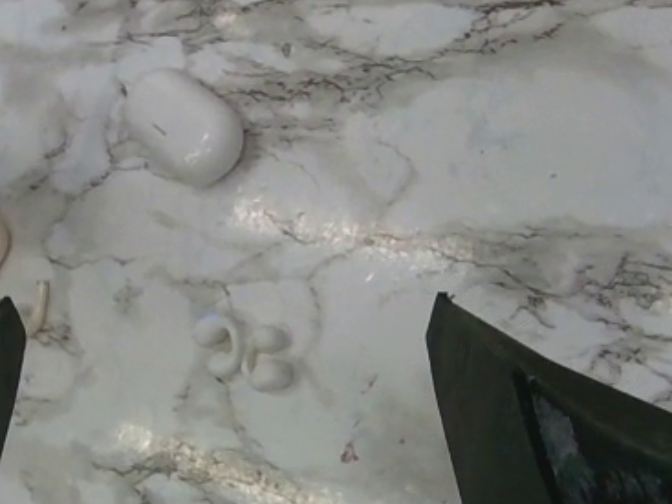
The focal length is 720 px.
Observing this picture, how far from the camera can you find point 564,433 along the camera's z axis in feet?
0.292

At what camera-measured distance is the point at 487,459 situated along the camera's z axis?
0.118 m

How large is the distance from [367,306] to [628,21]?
0.152m

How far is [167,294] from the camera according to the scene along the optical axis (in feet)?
1.105

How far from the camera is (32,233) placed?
14.51 inches

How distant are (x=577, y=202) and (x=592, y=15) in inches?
3.01

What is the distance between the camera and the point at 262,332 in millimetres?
317

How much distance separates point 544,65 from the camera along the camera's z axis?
0.298m

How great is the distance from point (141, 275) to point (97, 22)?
145 mm

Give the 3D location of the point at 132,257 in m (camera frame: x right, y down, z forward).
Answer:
(-0.100, 0.003, 0.346)

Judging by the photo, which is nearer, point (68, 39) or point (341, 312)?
point (341, 312)

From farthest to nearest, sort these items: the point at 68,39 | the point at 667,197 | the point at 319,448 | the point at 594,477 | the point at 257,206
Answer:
the point at 68,39, the point at 257,206, the point at 319,448, the point at 667,197, the point at 594,477

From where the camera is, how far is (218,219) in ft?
1.096

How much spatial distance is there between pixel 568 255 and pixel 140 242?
0.194 metres

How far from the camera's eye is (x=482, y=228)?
296mm

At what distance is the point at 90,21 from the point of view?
14.86 inches

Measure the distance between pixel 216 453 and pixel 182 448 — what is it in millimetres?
18

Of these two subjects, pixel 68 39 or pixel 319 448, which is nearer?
pixel 319 448

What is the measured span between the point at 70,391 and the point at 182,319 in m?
0.071

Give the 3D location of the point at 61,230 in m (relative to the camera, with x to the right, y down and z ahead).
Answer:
(-0.144, -0.011, 0.362)

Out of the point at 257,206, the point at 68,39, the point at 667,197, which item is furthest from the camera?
the point at 68,39

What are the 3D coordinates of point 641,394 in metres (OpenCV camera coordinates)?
(0.107, 0.050, 0.270)

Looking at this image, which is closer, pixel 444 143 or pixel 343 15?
pixel 444 143
